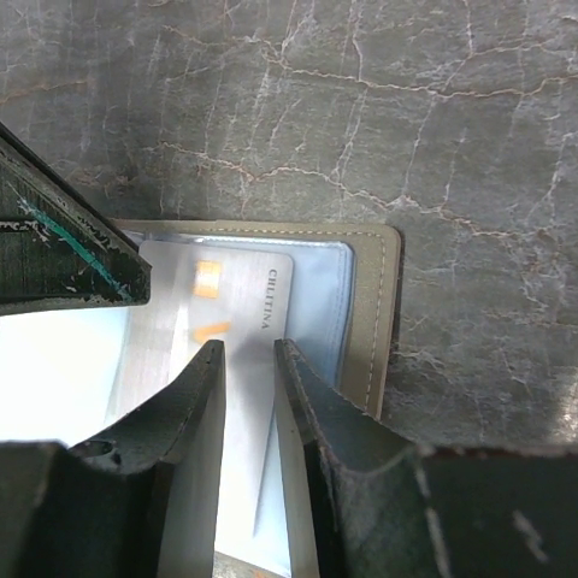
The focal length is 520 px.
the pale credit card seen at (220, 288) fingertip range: 3cm.
